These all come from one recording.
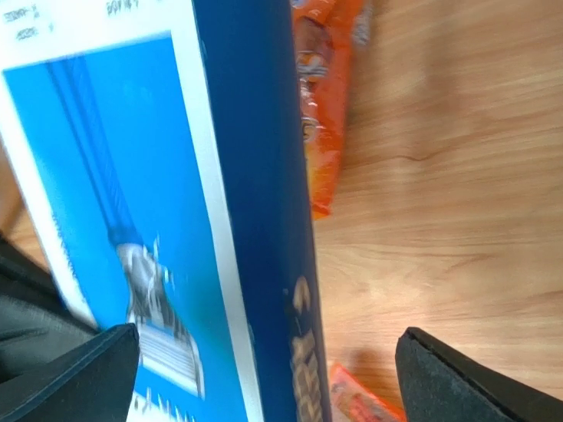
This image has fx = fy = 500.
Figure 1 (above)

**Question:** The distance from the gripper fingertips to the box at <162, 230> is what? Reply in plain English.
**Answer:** The straight-line distance between the gripper tips and the box at <162, 230> is 1.7 inches.

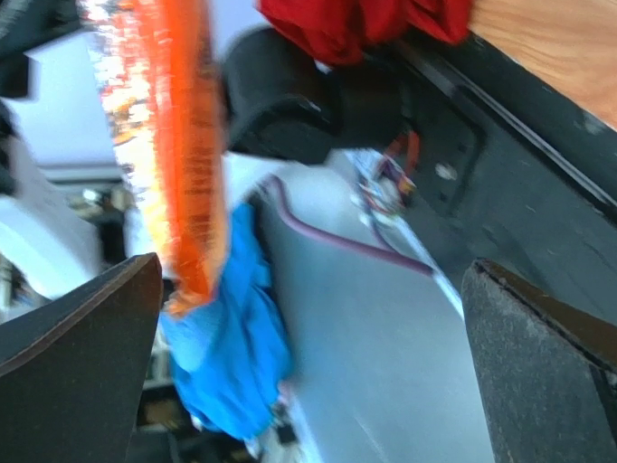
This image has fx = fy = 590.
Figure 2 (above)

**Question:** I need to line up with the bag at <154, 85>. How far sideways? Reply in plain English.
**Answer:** The left/right gap between the gripper fingers and the bag at <154, 85> measures 1.6 inches left.

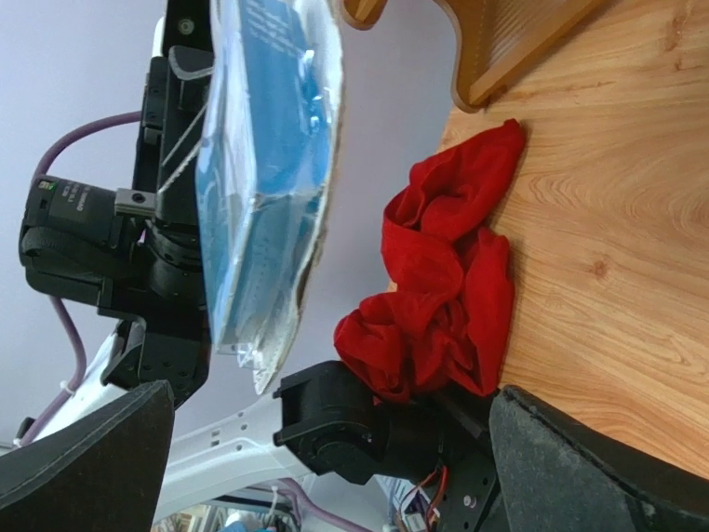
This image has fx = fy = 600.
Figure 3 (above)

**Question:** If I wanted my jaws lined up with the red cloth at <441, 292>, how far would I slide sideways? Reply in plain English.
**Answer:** To be in line with the red cloth at <441, 292>, the fingertips should slide 3.9 inches right.

